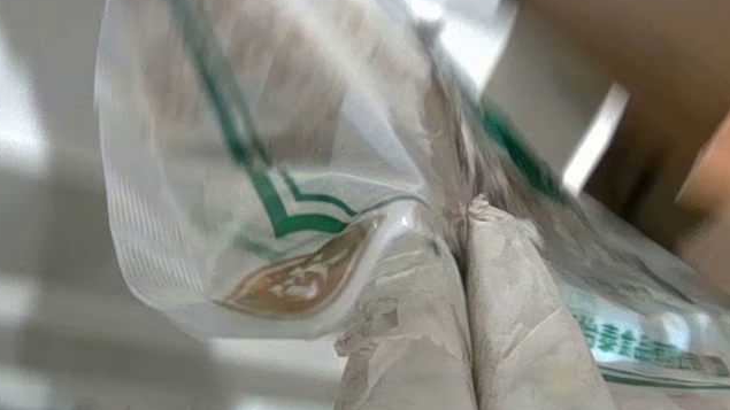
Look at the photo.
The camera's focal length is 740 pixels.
From where the camera is, is the spot at pixel (129, 338) the more distant one compared to the spot at pixel (699, 103)?
=> Yes.
Of the spot at pixel (116, 338) and the spot at pixel (720, 56), which is a longer way from the camera?
=> The spot at pixel (116, 338).
Find which of the spot at pixel (129, 341) and the spot at pixel (77, 192) lies farther from the camera.
=> The spot at pixel (77, 192).
Work out how far the spot at pixel (50, 68) is from the camera's viewpoint.
=> About 511 mm.
How far do you reckon the spot at pixel (50, 68) is from the spot at pixel (77, 192)?
=> About 92 mm.
How far is the spot at pixel (720, 56) away from the spot at pixel (699, 103)?
=> About 15 mm.
